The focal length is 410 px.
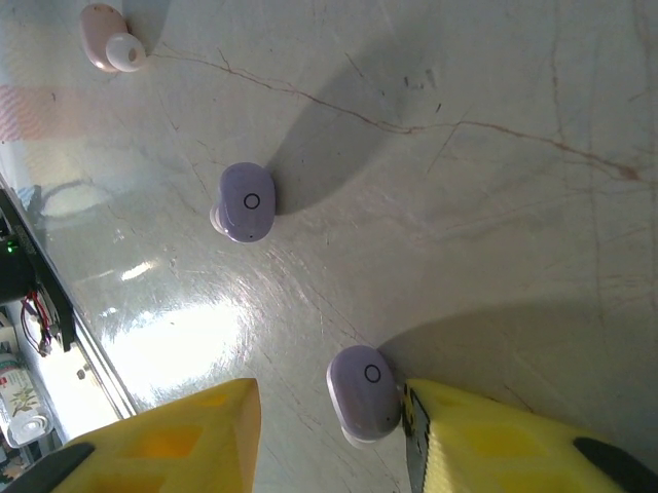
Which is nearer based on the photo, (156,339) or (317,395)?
(317,395)

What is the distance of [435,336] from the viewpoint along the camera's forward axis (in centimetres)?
8.7

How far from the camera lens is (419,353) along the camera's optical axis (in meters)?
0.091

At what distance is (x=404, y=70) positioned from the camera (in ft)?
0.247

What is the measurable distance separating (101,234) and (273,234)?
0.163m

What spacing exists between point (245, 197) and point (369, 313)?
4.2 cm

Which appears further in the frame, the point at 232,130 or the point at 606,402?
the point at 232,130

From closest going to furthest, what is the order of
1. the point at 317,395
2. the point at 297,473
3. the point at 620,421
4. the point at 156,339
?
the point at 620,421
the point at 317,395
the point at 297,473
the point at 156,339

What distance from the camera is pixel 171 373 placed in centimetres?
21.4

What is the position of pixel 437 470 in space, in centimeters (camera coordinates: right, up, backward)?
(1.9, -3.7, -6.7)

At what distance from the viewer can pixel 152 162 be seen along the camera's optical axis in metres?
0.160

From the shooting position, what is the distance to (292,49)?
0.306 ft

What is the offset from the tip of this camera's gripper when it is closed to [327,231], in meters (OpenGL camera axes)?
(-0.001, 0.039, -0.009)

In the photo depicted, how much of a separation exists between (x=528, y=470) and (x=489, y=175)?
0.046m

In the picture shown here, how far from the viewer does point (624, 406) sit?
65 mm

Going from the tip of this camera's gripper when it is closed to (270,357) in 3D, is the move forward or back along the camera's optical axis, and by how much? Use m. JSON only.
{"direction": "forward", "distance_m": 0.045}

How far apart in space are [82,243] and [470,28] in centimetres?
27.7

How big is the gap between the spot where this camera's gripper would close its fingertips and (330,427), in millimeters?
37

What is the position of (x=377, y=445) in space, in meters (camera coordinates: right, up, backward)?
(0.015, -0.054, -0.111)

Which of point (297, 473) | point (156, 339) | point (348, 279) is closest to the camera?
point (348, 279)

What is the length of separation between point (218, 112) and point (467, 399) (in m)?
0.101

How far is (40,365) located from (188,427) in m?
0.712

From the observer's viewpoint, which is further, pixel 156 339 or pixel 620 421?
pixel 156 339

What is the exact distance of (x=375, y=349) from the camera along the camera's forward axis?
101 millimetres

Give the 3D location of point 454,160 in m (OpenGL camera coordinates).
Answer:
(0.024, 0.016, -0.073)

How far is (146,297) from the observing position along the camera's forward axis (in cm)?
20.9

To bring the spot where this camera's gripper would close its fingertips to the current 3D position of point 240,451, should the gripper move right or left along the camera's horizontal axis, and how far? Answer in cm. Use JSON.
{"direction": "left", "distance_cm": 1.7}
